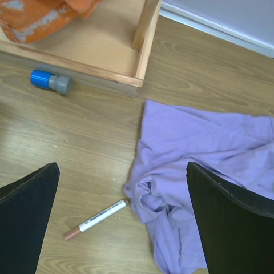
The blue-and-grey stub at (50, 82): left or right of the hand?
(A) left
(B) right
A
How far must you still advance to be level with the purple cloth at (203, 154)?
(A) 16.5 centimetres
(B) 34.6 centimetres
A
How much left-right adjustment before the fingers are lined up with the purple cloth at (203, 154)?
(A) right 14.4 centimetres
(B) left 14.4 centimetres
A
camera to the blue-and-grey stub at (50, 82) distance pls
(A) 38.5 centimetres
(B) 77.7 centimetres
A
